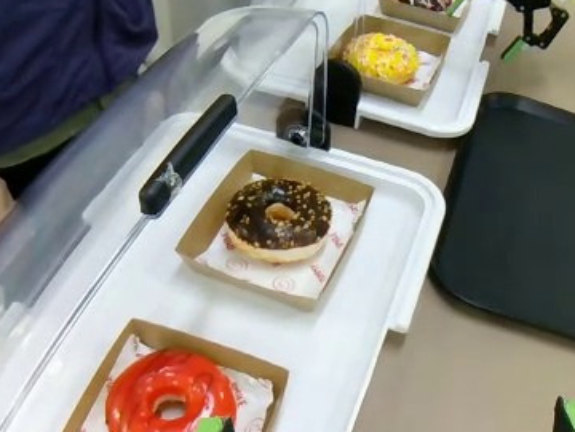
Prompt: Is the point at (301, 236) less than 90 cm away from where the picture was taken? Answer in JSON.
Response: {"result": true}

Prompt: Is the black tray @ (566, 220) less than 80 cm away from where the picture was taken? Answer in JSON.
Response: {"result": true}

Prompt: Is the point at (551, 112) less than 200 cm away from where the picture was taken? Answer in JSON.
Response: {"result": true}

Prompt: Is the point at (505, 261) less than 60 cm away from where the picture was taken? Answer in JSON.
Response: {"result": true}

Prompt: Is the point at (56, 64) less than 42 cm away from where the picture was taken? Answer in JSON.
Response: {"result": false}

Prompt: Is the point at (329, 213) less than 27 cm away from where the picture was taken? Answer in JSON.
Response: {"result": false}

